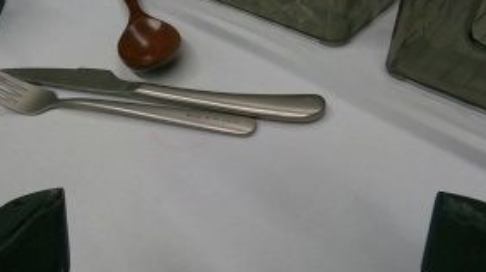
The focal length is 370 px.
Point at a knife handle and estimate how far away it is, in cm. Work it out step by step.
Position in the image: (281, 108)
Edge pixels: (150, 98), (325, 109)
Span in pixels = √((325 − 150)² + (109 − 98)²) = 175 px
Actual span ≈ 9.8 cm
Depth = focal length × actual span / span in pixels = 370 × 9.8 / 175 = 20.7 cm
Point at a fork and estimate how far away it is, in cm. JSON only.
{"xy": [26, 100], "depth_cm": 24.1}
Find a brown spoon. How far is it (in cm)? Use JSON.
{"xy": [149, 40], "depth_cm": 23.0}
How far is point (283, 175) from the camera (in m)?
0.174
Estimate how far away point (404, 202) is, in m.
0.156
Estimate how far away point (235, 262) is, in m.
0.153
